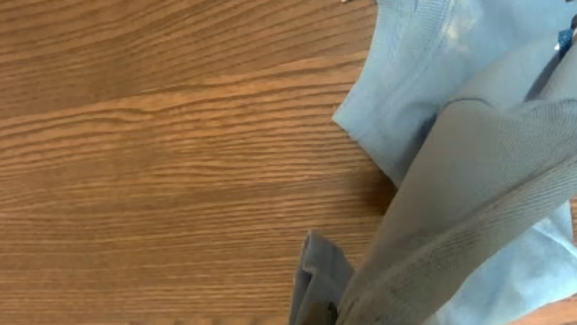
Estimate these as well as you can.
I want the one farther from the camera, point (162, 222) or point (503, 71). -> point (162, 222)
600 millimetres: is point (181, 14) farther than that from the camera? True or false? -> false
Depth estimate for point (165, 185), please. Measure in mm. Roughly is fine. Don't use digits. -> three hundred nineteen millimetres
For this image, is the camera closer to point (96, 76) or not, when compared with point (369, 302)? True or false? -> false
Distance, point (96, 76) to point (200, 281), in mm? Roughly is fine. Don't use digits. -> one hundred sixty millimetres
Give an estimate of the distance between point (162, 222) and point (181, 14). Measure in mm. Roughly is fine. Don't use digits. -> one hundred forty-one millimetres
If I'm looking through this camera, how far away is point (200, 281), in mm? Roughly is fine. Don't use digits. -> three hundred twenty-one millimetres
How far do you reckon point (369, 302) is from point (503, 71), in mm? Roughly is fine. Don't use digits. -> one hundred ninety-one millimetres
